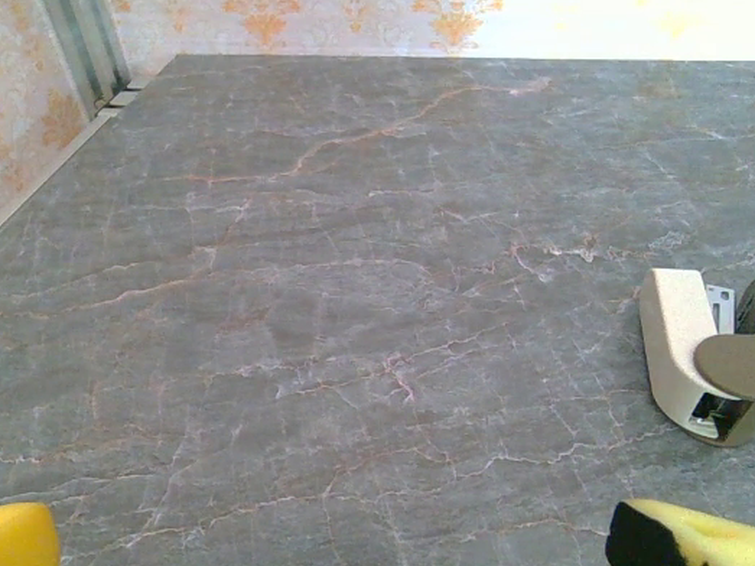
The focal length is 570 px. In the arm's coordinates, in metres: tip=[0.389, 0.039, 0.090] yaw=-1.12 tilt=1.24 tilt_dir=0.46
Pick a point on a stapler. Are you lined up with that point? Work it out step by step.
Stapler: at (716, 360)
Going straight down, the gripper lands: below the picture
Offset right in the picture ≈ 0.120 m
Offset up in the picture ≈ 0.075 m
Picture right, in the arm's axes = (cos(yaw), sin(yaw)) = (cos(-1.12), sin(-1.12)) = (0.436, -0.900)
Picture up, in the arm's axes = (-sin(yaw), cos(yaw)) = (0.900, 0.436)
Move = offset right × picture right + offset up × picture up = 0.120 × (0.436, -0.900) + 0.075 × (0.900, 0.436) = (0.120, -0.075) m
Target = tip + move = (0.389, 0.039) + (0.120, -0.075) = (0.509, -0.036) m
Length of the move = √(0.120² + (-0.075)²) = 0.142 m
Lined up (within 0.02 m)? 0.142 ≥ 0.02, so no
